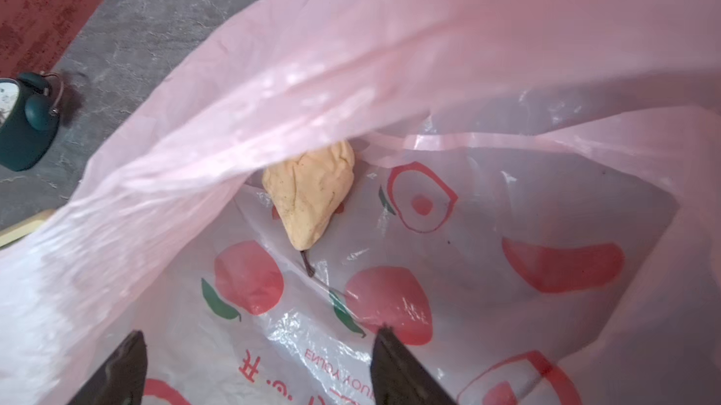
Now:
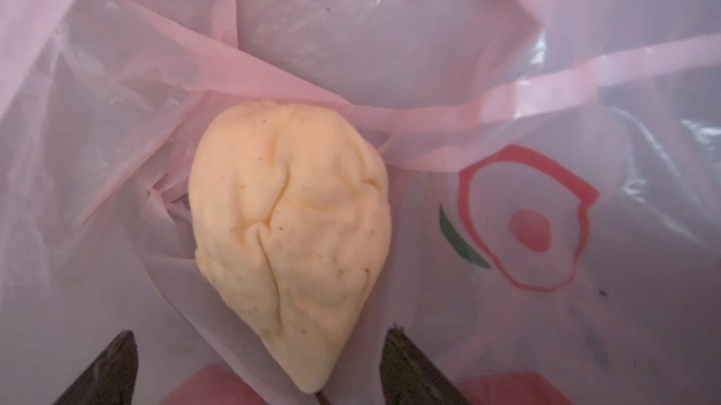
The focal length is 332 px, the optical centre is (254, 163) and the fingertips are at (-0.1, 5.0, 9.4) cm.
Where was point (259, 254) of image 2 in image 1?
[291, 173]
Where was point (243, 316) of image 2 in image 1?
[273, 202]
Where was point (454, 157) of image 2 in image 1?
[389, 161]
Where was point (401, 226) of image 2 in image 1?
[358, 185]
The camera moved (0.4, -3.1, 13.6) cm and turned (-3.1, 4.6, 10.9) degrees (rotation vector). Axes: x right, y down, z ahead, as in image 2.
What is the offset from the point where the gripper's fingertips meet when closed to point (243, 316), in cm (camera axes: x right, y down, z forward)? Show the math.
In image 1: (273, 202)
Lens distortion: small
Without the rotation = (273, 202) rotated by (3.1, -4.6, -10.9) degrees = (252, 182)
Disparity in y = 182 - 316 = -134 px
Pixels from centre = 182 - 163 = 19 px
Depth = (focal length · move down - pixels from centre · move ahead) / disparity = (332 · (-3.1) - 19 · 13.6) / (-134) = (-1029.2 - 258.4) / (-134) = -1287.6 / (-134) = 9.6 cm
Right of the camera ≈ -0.3 cm
Down from the camera ≈ 4.2 cm
Offset = (right, down, depth) - fingertips = (-0.3, 4.2, 9.6) - (-0.1, 5.0, 9.4) = (-0.2, -0.8, 0.2) cm
Between the fingers? maybe
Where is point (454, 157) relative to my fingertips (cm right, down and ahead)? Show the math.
In image 1: (389, 161)
Lens distortion: small
Without the rotation = (389, 161) rotated by (3.1, -4.6, -10.9) degrees = (355, 121)
Disparity in x = 355 - 454 = -99 px
Pixels from centre = 355 - 254 = 101 px
Depth = (focal length · move right - pixels from centre · move ahead) / disparity = (332 · 0.4 - 101 · 13.6) / (-99) = (132.8 - 1373.6) / (-99) = -1240.8 / (-99) = 12.5 cm
Right of the camera = (x - centre x) · depth / focal length = (454 - 254) · 12.5 / 332 = 7.5 cm
Down from the camera = (y - centre y) · depth / focal length = (157 - 163) · 12.5 / 332 = -0.2 cm
Offset = (right, down, depth) - fingertips = (7.5, -0.2, 12.5) - (-0.1, 5.0, 9.4) = (7.6, -5.2, 3.1) cm
Between the fingers? no
